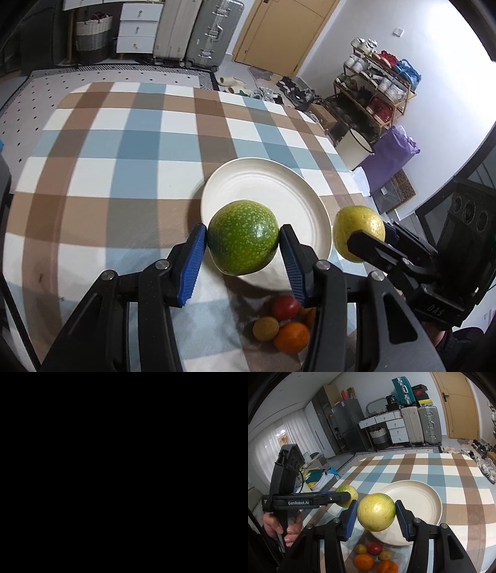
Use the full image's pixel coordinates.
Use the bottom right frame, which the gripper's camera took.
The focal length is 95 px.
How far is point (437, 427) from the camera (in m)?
1.192
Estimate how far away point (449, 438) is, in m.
1.520
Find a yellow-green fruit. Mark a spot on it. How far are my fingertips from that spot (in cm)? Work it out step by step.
Where the fingertips would meet: pixel (377, 505), depth: about 12.9 cm
Yellow-green fruit: pixel (376, 511), depth: about 9.6 cm
Forward = object depth - fingertip depth = 9.6 - 12.9 = -3.3 cm
Right of the fingertips: about -0.1 cm
Down from the fingertips: about -0.2 cm
Distance = sqrt(forward^2 + right^2 + down^2) = sqrt((-3.3)^2 + (-0.1)^2 + (-0.2)^2) = 3.3 cm
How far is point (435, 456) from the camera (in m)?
0.389
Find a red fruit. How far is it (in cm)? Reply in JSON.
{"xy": [374, 548], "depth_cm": 15.6}
